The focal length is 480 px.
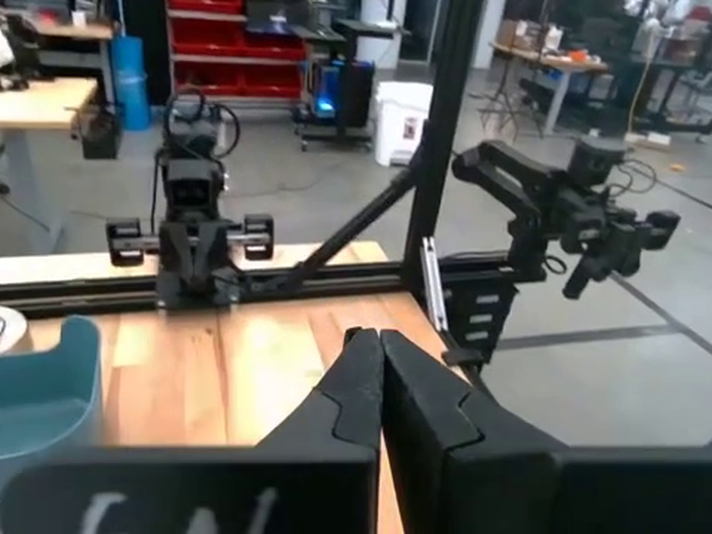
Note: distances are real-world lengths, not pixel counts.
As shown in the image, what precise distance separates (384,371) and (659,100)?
6117 millimetres

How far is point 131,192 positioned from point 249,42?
2046 mm

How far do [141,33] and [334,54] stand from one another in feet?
5.519

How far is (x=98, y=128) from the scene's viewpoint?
202.2cm

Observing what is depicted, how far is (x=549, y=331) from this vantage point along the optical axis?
217.0 centimetres

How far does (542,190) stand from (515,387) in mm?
1181

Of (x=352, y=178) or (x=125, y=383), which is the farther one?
(x=352, y=178)

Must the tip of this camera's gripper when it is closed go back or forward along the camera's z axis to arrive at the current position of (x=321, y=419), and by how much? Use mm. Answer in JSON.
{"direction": "back", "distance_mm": 44}

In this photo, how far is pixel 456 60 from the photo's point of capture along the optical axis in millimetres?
664

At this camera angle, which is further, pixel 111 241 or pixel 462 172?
pixel 462 172

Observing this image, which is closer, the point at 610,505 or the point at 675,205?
the point at 610,505

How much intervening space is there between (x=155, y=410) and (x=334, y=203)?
263.1 cm

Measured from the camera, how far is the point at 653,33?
15.449 feet

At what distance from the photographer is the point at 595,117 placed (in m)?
5.013

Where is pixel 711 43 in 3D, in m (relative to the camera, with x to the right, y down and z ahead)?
(3.452, -2.173, 4.786)

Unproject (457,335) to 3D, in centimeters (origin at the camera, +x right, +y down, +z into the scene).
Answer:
(19.1, 13.1, 91.8)

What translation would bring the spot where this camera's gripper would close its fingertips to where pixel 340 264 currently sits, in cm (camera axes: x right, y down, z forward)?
(-3.5, -2.4, 75.8)

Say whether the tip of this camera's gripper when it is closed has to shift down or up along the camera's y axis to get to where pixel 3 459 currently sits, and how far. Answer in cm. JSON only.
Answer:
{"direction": "down", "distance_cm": 13.0}

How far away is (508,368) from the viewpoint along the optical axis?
191.5 centimetres

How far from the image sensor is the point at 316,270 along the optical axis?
0.797 meters

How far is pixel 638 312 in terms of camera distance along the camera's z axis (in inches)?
94.70

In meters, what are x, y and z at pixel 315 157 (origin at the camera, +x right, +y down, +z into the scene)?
(-0.330, -0.868, 3.831)

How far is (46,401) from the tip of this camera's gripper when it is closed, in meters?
0.578

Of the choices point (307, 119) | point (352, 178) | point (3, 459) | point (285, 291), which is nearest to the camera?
point (3, 459)

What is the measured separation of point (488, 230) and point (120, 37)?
10.846 ft

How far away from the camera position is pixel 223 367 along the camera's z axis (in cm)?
64.2

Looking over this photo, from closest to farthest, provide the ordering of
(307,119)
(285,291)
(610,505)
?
(610,505)
(285,291)
(307,119)
